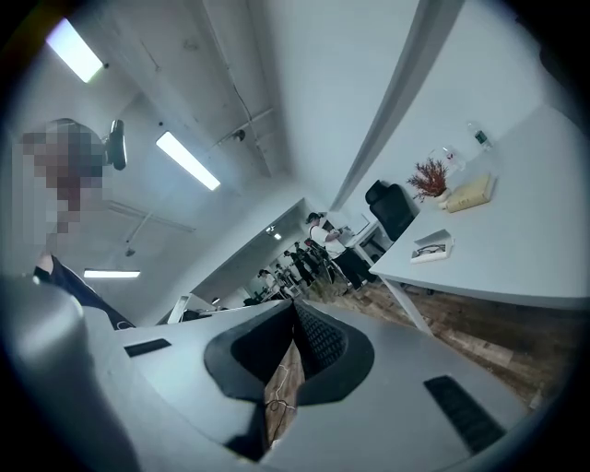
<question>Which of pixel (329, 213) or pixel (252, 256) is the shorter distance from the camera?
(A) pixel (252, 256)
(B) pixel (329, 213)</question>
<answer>B</answer>
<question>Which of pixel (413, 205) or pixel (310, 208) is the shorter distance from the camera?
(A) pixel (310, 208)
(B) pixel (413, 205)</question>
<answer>B</answer>
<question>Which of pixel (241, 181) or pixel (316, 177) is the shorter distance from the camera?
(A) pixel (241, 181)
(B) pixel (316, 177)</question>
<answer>B</answer>
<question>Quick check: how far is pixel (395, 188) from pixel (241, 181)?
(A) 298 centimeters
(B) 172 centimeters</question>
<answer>A</answer>
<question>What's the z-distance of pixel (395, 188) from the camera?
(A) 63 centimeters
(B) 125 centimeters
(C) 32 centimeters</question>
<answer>B</answer>
